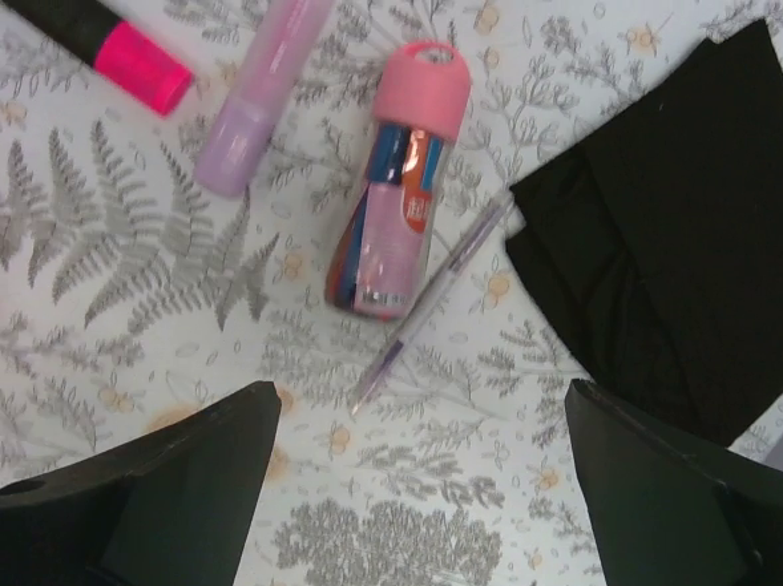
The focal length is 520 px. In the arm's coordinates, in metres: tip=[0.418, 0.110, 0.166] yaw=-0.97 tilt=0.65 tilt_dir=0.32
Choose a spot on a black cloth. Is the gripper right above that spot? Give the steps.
Black cloth: pixel (678, 251)
Going straight down, the gripper lands at: (380, 310)
Gap right in the picture ≈ 0.177 m
Gap up in the picture ≈ 0.020 m
Picture right, in the arm's axes = (cos(yaw), sin(yaw)) = (cos(-0.97), sin(-0.97)) = (0.565, -0.825)
Picture up, in the arm's axes = (-sin(yaw), cos(yaw)) = (0.825, 0.565)
Move = gap right × picture right + gap up × picture up = 0.177 × (0.565, -0.825) + 0.020 × (0.825, 0.565) = (0.117, -0.135) m
New position = tip + move = (0.418, 0.110) + (0.117, -0.135) = (0.535, -0.025) m
Length of the move = √(0.117² + (-0.135)²) = 0.179 m
Lined up (within 0.02 m)? 0.179 ≥ 0.02, so no
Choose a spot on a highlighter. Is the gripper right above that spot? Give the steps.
Highlighter: pixel (290, 27)
Going straight down, the gripper lands at: (380, 310)
Gap right in the picture ≈ -0.035 m
Gap up in the picture ≈ 0.131 m
Picture right, in the arm's axes = (cos(yaw), sin(yaw)) = (cos(-0.97), sin(-0.97)) = (0.565, -0.825)
Picture up, in the arm's axes = (-sin(yaw), cos(yaw)) = (0.825, 0.565)
Move = gap right × picture right + gap up × picture up = -0.035 × (0.565, -0.825) + 0.131 × (0.825, 0.565) = (0.088, 0.103) m
New position = tip + move = (0.418, 0.110) + (0.088, 0.103) = (0.506, 0.213) m
Length of the move = √(0.088² + 0.103²) = 0.135 m
Lined up (within 0.02 m)? 0.135 ≥ 0.02, so no
